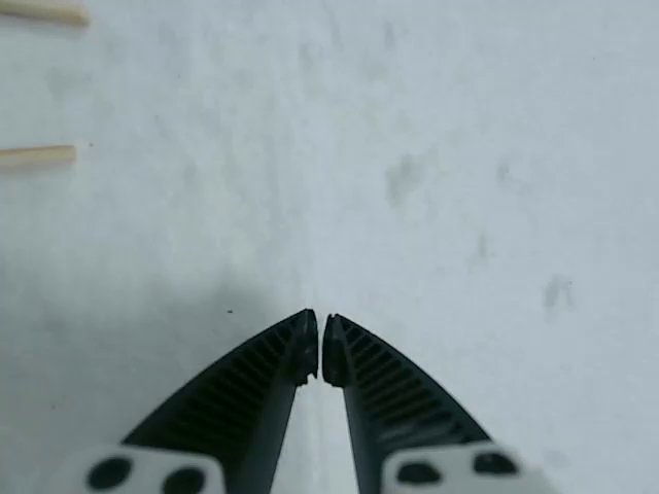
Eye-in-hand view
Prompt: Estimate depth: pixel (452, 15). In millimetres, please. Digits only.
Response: 209

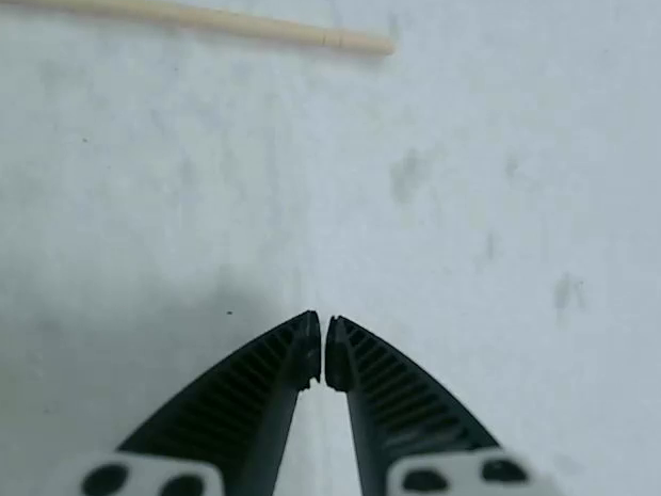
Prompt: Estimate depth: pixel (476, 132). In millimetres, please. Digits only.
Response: 204

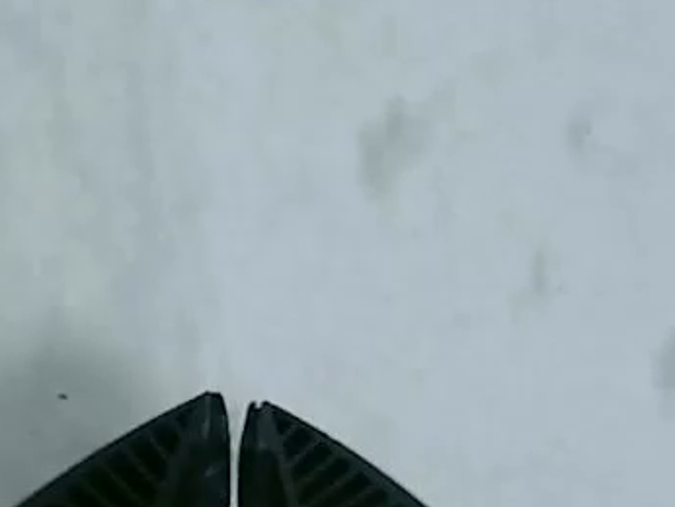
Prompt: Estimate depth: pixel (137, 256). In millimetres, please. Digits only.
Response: 164

